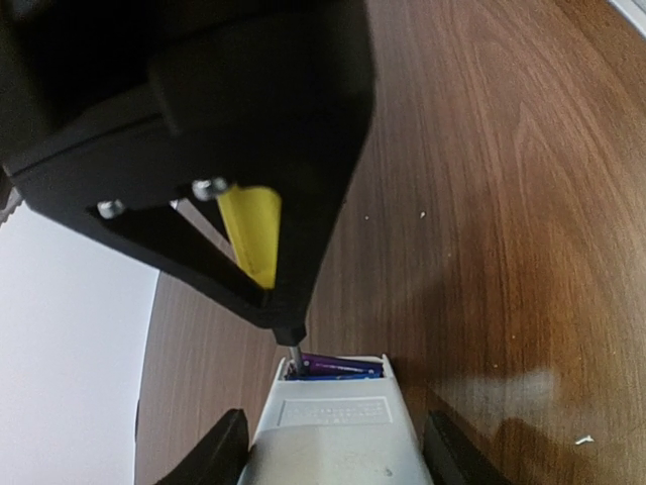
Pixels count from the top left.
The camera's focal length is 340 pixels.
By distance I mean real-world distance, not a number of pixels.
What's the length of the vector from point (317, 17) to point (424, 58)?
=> 23.3 cm
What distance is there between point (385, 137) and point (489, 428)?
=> 18.8 cm
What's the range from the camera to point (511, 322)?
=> 12.6 cm
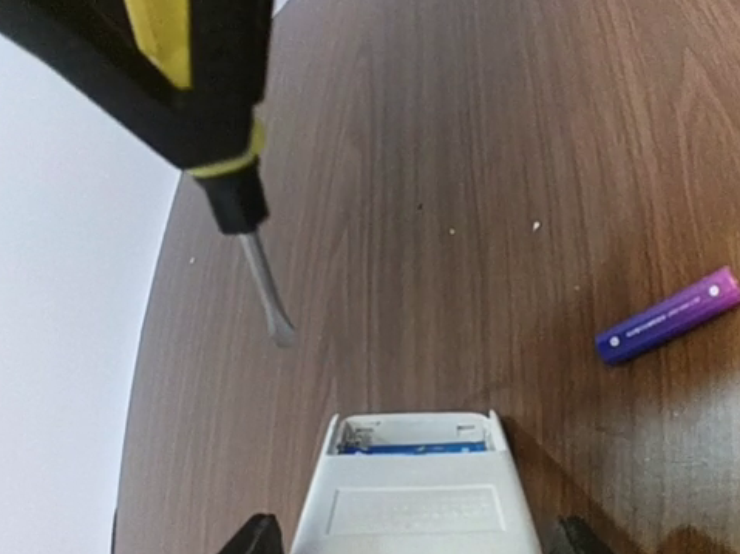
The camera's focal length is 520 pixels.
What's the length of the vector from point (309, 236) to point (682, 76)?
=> 22.2 cm
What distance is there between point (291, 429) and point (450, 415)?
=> 12.5 cm
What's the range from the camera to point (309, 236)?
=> 30.9 cm
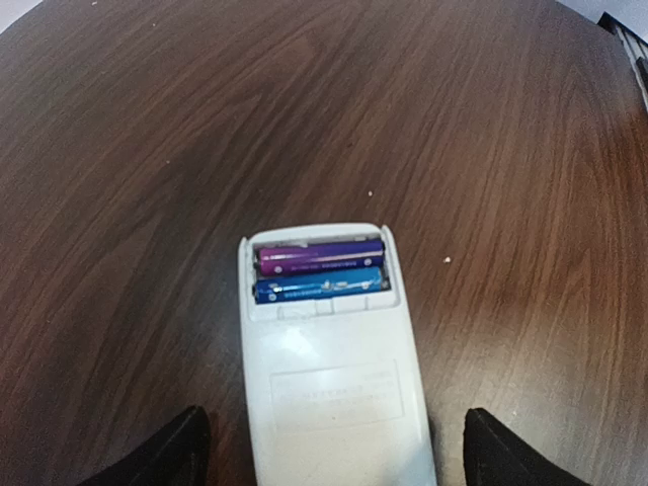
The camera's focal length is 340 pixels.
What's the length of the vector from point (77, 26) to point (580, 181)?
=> 41.8 cm
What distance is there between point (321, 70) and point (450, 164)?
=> 9.0 cm
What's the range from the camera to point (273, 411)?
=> 9.0 cm
